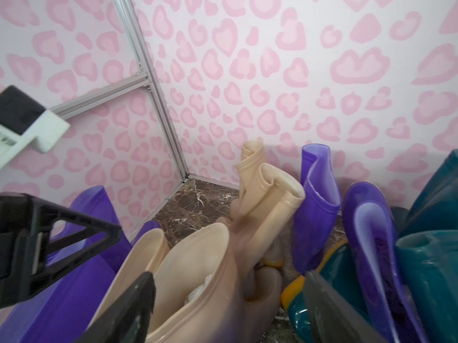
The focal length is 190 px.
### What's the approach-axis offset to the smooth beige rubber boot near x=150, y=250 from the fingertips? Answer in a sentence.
The fingertips would draw level with the smooth beige rubber boot near x=150, y=250 after a forward move of 13.4 centimeters.

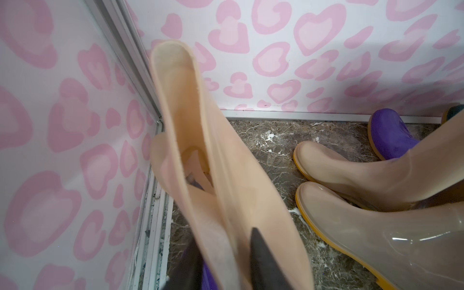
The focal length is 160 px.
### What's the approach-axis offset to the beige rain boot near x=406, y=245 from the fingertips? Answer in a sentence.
The fingertips would draw level with the beige rain boot near x=406, y=245 after a forward move of 7.8 centimeters.

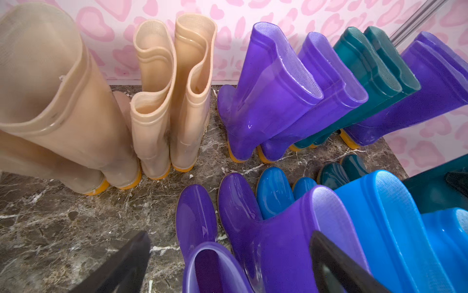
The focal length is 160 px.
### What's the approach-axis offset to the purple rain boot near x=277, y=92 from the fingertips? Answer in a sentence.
The fingertips would draw level with the purple rain boot near x=277, y=92 after a forward move of 18.8 centimeters.

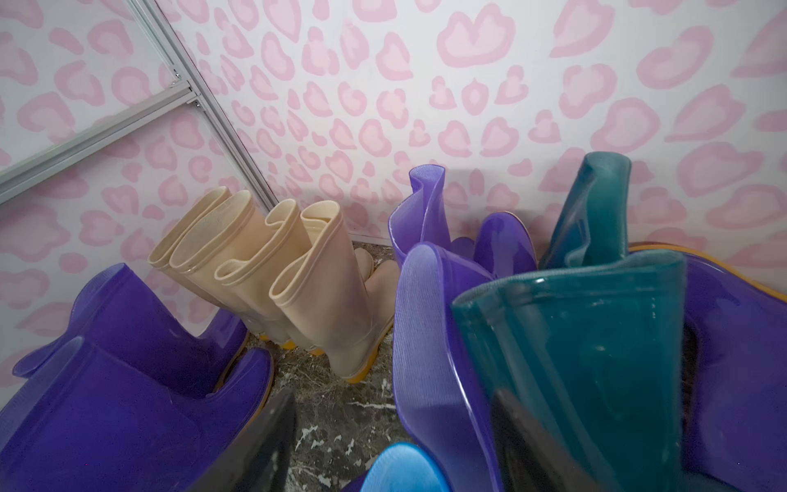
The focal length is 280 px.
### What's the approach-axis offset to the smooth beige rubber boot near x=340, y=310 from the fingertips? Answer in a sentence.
The fingertips would draw level with the smooth beige rubber boot near x=340, y=310 after a forward move of 23.6 centimeters.

